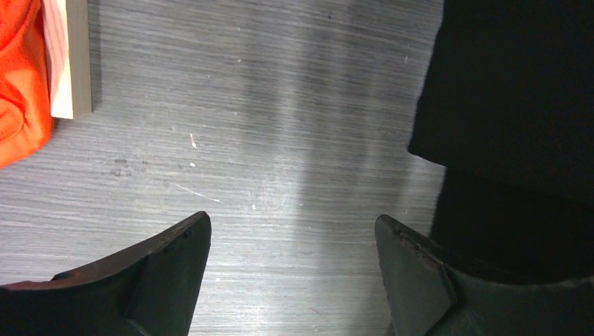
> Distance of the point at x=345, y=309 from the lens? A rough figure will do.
about 29cm
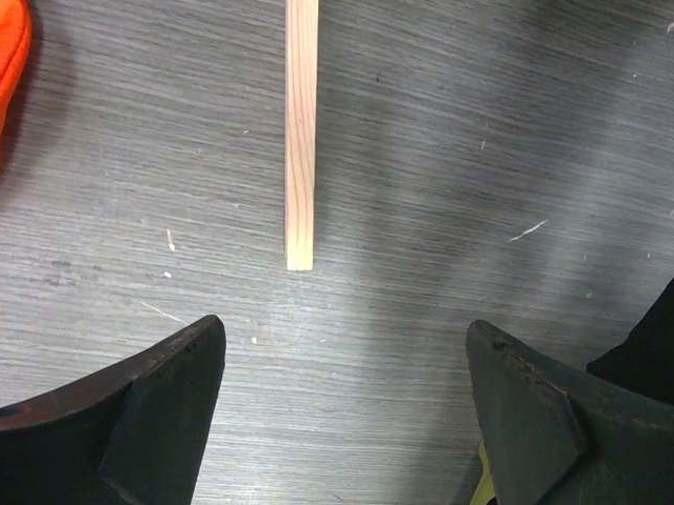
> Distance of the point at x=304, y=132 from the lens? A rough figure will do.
about 20cm
